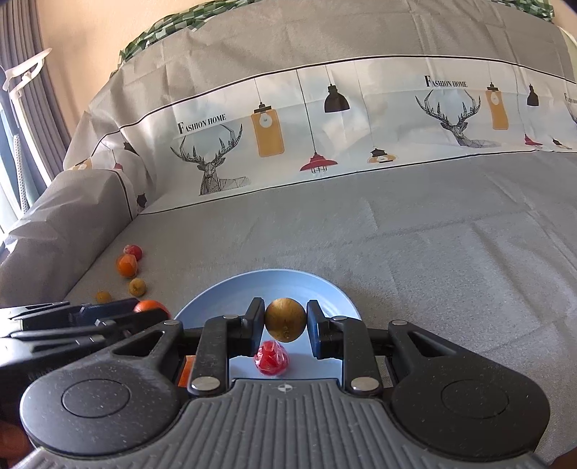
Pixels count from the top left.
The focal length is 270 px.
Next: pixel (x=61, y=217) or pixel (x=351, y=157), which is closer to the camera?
pixel (x=61, y=217)
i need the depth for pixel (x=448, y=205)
about 358 millimetres
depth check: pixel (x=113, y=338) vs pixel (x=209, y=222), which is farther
pixel (x=209, y=222)
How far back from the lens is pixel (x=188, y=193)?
about 612 millimetres
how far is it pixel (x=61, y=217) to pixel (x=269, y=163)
about 458 millimetres
